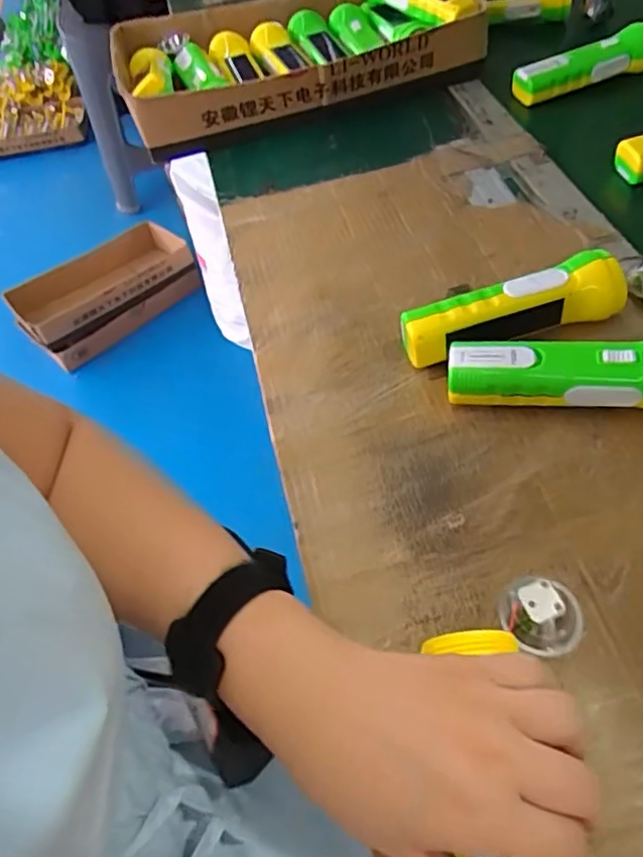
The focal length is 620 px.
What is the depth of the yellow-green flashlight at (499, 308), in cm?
46.6
